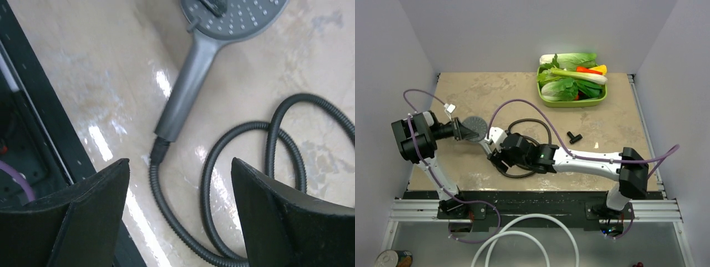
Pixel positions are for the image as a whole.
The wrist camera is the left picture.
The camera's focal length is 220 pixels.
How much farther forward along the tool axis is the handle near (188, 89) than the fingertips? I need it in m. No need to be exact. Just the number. 0.12
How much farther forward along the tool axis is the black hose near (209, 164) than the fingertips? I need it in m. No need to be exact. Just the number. 0.08
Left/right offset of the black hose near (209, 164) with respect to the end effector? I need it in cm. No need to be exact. 4 right
